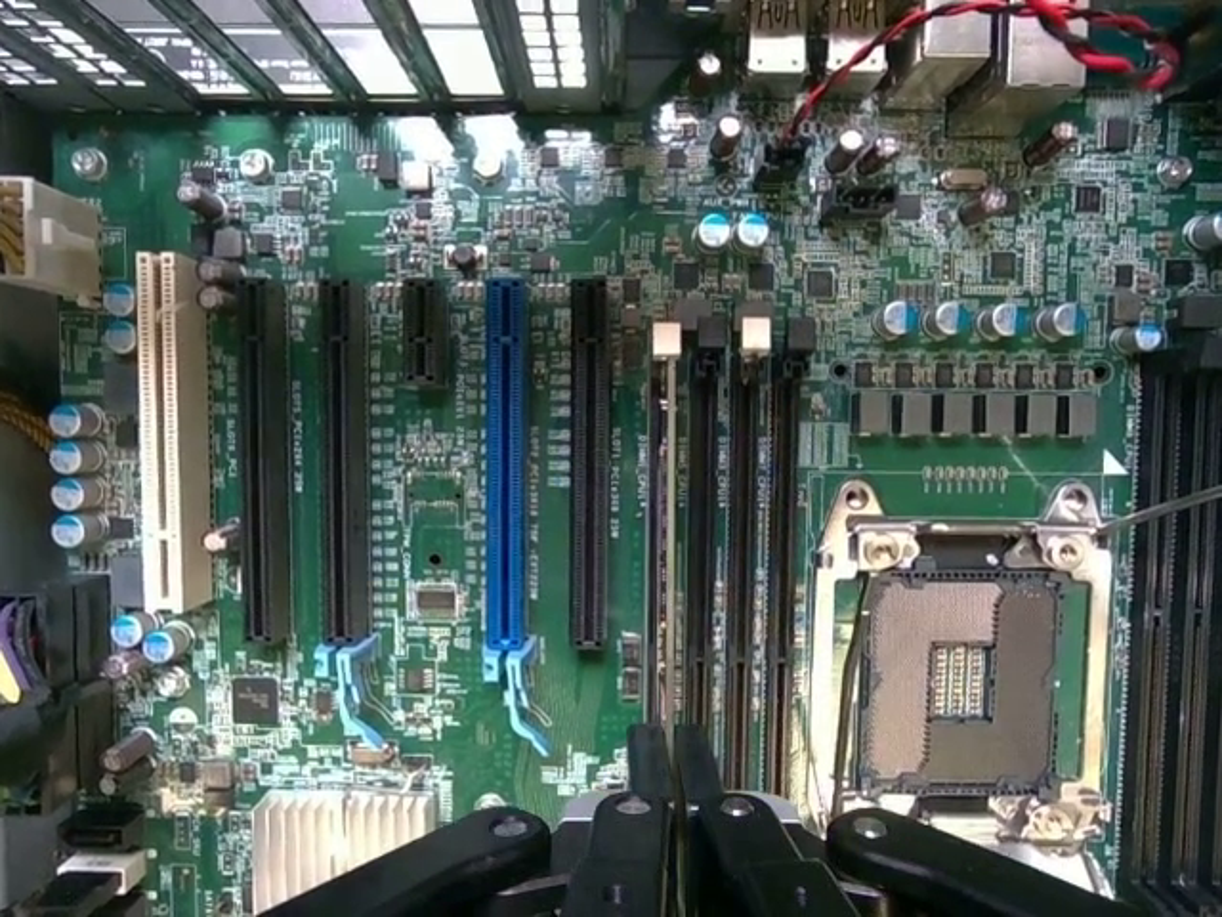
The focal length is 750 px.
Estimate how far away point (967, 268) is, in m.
0.188
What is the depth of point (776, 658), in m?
0.192
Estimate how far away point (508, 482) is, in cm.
18.5
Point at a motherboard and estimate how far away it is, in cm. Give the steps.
Location: (524, 438)
Edges: (61, 518), (1132, 487)
Size in the image = √((1132 - 61)² + (518 - 487)²) = 1071 px
Actual size ≈ 26.9 cm
Distance = focal length · actual size / size in the image = 750 · 26.9 / 1071 = 18.8 cm
